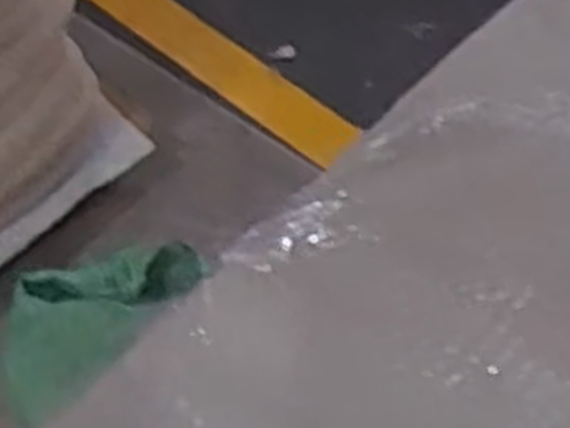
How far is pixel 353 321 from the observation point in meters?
0.861

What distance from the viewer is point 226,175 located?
1.964m

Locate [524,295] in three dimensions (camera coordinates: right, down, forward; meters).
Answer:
(0.189, 0.064, 0.884)

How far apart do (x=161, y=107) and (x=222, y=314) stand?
3.721 ft

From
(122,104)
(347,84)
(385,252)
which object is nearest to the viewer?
(385,252)

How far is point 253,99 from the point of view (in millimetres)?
1987

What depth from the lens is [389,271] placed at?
89.4 centimetres

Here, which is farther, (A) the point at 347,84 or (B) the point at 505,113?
(A) the point at 347,84

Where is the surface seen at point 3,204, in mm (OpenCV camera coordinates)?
(-406, -14, 1622)

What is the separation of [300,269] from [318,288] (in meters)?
0.022

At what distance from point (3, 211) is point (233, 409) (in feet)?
2.996

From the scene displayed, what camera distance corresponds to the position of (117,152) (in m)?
1.718

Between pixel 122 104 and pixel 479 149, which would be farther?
pixel 122 104

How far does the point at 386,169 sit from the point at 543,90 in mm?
160

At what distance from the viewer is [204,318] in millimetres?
844

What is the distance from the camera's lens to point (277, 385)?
81.9 cm

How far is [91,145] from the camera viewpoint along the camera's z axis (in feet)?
5.588

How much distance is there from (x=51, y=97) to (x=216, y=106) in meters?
0.384

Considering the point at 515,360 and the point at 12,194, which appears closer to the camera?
the point at 515,360

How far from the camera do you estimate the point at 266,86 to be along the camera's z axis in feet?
6.536

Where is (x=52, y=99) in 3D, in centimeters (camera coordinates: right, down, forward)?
(-34.0, -16.8, 164.2)

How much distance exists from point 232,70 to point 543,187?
1.150 meters

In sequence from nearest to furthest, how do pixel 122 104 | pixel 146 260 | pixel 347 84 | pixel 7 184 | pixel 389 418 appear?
pixel 389 418 → pixel 146 260 → pixel 7 184 → pixel 122 104 → pixel 347 84
